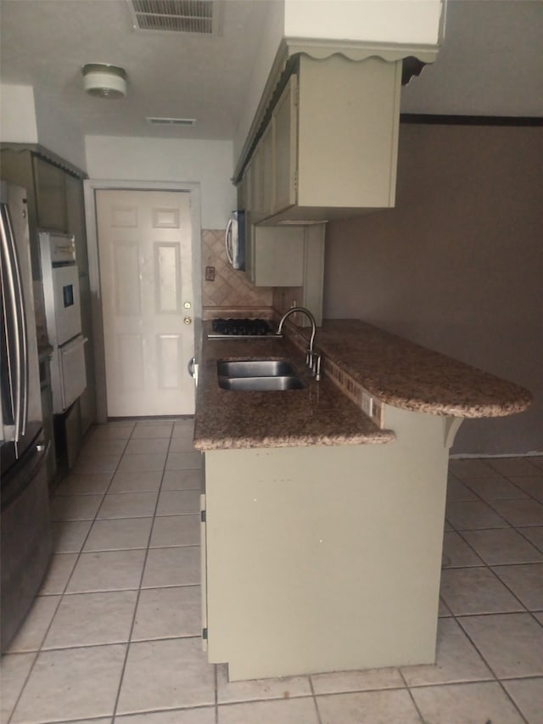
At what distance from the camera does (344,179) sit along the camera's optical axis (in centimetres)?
188

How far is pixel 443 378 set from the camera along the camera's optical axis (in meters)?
1.91

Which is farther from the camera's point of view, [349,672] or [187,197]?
[187,197]

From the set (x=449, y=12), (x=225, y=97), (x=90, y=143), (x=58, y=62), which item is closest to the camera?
(x=449, y=12)

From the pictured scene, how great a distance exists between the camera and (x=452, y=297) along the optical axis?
371 cm

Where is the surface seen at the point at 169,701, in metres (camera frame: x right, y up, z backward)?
(-0.35, -1.18, -1.82)

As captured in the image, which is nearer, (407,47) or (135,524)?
(407,47)

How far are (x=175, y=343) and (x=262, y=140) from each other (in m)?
2.40

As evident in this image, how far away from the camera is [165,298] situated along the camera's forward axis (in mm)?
4660

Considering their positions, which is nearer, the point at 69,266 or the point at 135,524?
the point at 135,524

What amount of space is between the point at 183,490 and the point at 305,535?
171cm

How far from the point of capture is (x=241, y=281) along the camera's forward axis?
15.3 ft

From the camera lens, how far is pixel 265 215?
8.55 feet

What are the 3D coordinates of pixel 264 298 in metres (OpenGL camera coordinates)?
(-0.06, 0.57, -4.71)

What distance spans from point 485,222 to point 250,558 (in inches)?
114

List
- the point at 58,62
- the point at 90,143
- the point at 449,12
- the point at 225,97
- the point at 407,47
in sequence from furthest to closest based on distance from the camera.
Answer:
1. the point at 90,143
2. the point at 225,97
3. the point at 58,62
4. the point at 449,12
5. the point at 407,47

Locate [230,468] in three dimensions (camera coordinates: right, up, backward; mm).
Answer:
(-137, -352, -1743)

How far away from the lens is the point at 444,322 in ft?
12.3

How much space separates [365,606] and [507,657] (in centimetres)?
64

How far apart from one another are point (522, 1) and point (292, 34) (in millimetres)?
1186

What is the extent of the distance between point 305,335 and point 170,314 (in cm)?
200

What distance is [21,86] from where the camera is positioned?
122 inches

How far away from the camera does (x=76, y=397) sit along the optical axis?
3.70 m
